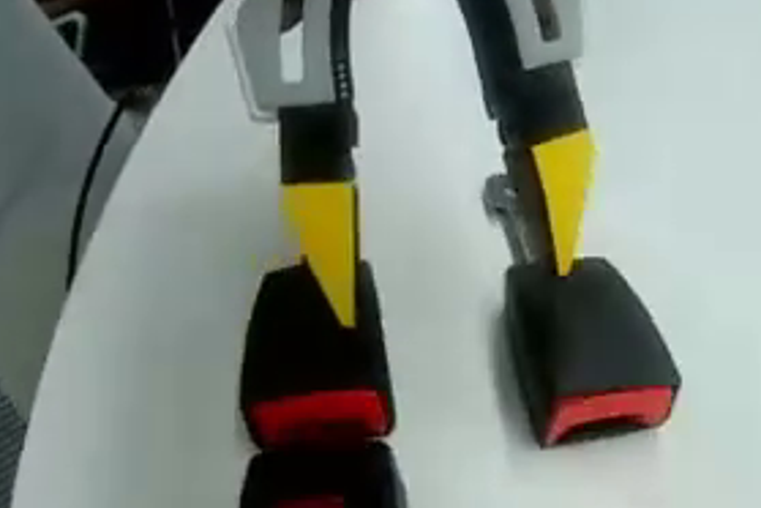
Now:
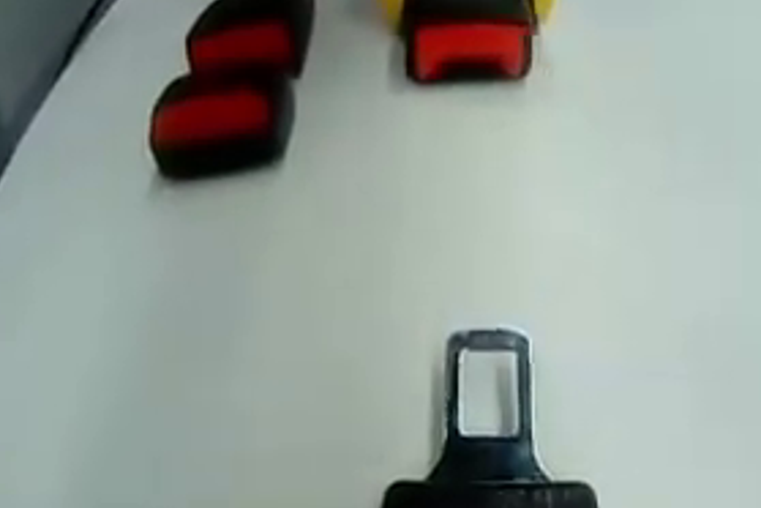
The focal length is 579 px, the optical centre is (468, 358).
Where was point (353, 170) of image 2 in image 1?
out of view
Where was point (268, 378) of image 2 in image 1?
out of view
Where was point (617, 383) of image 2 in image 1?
out of view
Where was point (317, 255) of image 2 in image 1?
out of view
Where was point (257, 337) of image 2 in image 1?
out of view
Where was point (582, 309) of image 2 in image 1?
out of view
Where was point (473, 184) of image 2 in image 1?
out of view
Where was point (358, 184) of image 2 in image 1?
out of view
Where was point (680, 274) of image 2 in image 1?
out of view
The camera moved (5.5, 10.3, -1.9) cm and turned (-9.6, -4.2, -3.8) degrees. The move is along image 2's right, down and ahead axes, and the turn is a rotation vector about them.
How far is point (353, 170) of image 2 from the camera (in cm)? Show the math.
In image 1: out of view, so can't triangulate
Depth by eye ≈ 20.4 cm
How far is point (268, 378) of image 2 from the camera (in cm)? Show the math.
In image 1: out of view, so can't triangulate
Depth by eye ≈ 16.2 cm
